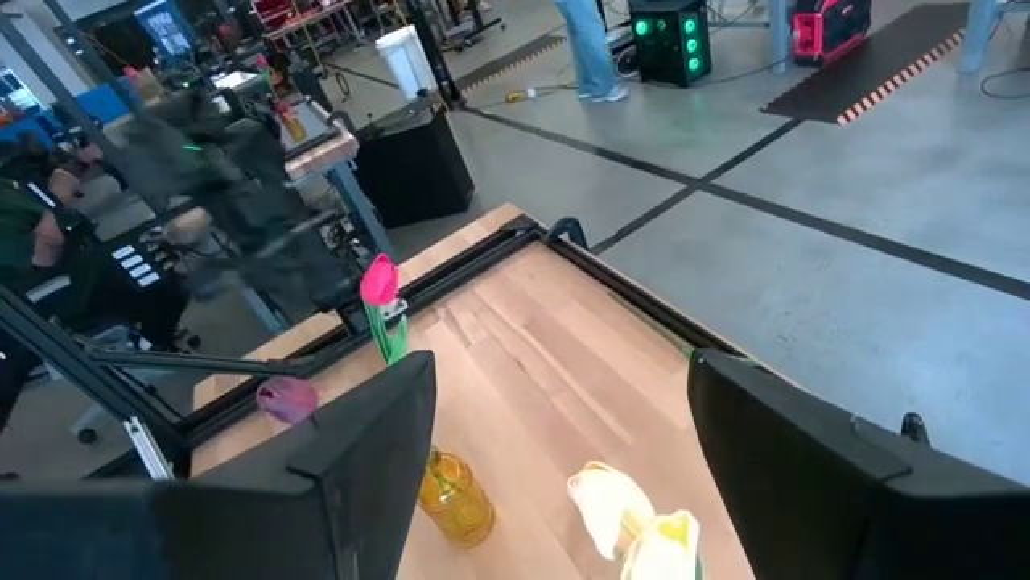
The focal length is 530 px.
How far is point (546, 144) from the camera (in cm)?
349.6
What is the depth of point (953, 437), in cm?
132.1
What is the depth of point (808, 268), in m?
1.907
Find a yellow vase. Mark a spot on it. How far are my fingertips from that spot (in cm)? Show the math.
Where the fingertips would meet: at (563, 376), depth: about 10.9 cm
Yellow vase: at (456, 505), depth: about 55.0 cm
Forward = object depth - fingertip depth = 55.0 - 10.9 = 44.1 cm
Right of the fingertips: about -7.0 cm
Down from the fingertips: about 21.0 cm
Straight-line distance = sqrt(forward^2 + right^2 + down^2) = sqrt(44.1^2 + (-7.0)^2 + 21.0^2) = 49.3 cm
